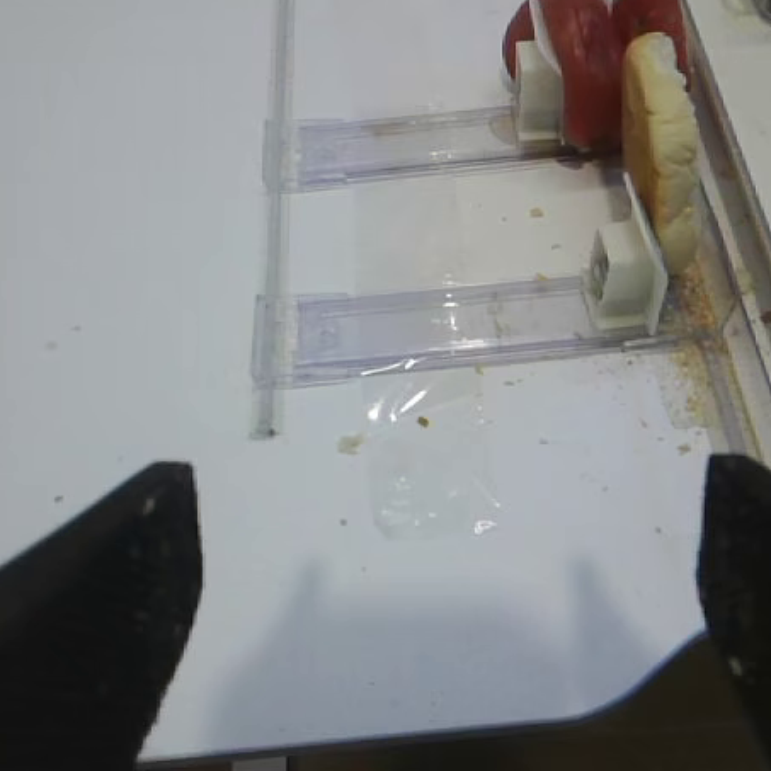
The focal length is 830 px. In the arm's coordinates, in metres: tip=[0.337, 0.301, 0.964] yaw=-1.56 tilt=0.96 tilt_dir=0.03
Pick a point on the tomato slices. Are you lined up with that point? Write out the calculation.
Tomato slices: pixel (579, 50)
Going straight down, the gripper lands at: (460, 703)
Gap right in the image: about 0.052 m
Gap up in the image: about 0.228 m
Image right, in the arm's axes = (cos(yaw), sin(yaw)) = (cos(-1.56), sin(-1.56)) = (0.011, -1.000)
Image up, in the arm's axes = (-sin(yaw), cos(yaw)) = (1.000, 0.011)
Move = gap right * image right + gap up * image up = 0.052 * (0.011, -1.000) + 0.228 * (1.000, 0.011) = (0.229, -0.049) m
Target = tip + move = (0.337, 0.301) + (0.229, -0.049) = (0.566, 0.252) m
Length of the move = sqrt(0.229^2 + (-0.049)^2) = 0.234 m
Lined up (within 0.02 m)? 0.234 >= 0.02, so no
